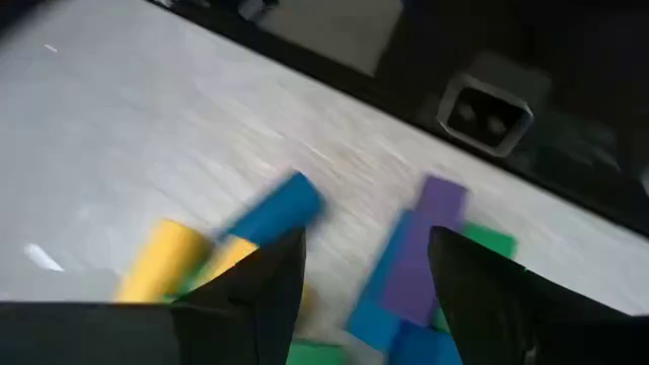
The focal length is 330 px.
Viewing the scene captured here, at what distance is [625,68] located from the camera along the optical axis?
0.23 meters

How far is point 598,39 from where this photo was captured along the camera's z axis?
0.800 ft

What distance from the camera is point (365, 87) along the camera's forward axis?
0.805ft

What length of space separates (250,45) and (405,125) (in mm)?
151

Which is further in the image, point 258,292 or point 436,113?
point 436,113

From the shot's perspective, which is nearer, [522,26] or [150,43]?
[522,26]

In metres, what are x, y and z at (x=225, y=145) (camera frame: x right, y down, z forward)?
(-0.074, -0.030, 0.239)

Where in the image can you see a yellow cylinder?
(157, 258)

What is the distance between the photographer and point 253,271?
0.07 meters

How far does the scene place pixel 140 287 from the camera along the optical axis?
172 mm

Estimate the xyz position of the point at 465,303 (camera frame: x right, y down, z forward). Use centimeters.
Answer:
(3.3, 2.8, 7.9)

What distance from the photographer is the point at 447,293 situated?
8.9cm

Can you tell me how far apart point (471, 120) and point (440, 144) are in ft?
0.10

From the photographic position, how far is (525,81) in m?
0.17

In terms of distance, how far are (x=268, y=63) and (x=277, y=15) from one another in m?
0.06

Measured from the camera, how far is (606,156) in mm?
182

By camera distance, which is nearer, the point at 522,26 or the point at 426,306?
the point at 426,306

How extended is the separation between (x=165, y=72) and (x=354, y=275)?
231 millimetres

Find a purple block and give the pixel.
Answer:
(426,228)

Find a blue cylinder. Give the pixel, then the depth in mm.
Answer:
[279,207], 183 mm
